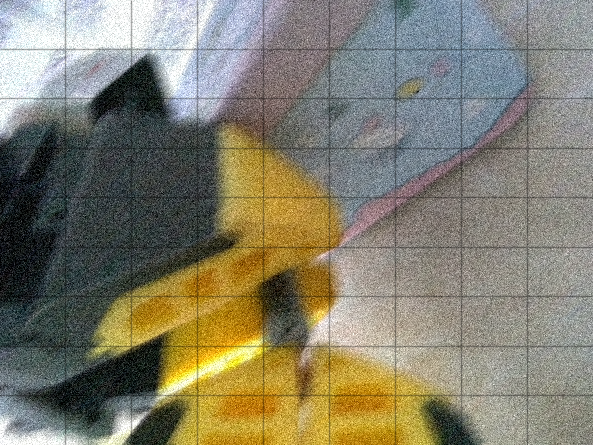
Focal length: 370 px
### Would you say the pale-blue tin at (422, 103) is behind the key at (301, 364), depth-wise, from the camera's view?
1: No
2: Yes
2

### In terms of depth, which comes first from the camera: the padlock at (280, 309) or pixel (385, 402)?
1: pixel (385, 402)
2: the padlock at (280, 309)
1

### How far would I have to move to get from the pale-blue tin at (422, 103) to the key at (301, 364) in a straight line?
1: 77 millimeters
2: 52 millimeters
1

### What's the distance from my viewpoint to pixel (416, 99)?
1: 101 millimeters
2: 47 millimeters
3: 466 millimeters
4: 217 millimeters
1

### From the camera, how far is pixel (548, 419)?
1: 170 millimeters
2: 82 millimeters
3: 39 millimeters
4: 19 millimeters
2

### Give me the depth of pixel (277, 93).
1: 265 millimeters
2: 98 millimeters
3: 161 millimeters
2

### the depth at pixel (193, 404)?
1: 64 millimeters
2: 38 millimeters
1

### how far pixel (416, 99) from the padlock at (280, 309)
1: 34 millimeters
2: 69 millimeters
2

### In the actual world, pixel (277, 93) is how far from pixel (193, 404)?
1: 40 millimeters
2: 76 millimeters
2

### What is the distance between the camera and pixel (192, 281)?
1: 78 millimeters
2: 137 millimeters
1

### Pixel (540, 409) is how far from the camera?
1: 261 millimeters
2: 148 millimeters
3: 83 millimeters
3

